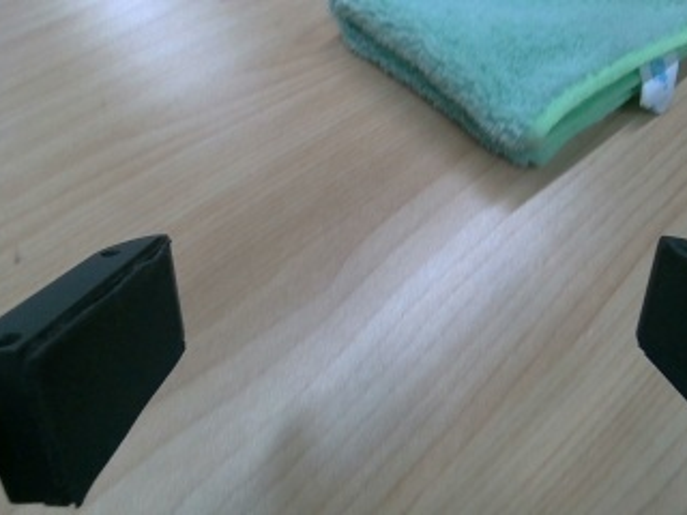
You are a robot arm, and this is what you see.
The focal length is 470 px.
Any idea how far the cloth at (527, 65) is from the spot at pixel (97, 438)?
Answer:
about 18.2 centimeters
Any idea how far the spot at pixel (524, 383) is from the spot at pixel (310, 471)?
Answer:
about 7.0 centimeters
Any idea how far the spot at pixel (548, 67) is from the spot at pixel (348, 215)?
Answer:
about 9.7 centimeters
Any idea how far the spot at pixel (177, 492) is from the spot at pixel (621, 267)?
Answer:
about 16.0 centimeters
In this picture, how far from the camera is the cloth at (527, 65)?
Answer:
about 17.6 centimeters
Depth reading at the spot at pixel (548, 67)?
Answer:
about 17.4 centimeters
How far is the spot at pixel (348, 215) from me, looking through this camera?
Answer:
about 17.6 centimeters
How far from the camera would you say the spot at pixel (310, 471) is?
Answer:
about 13.6 centimeters
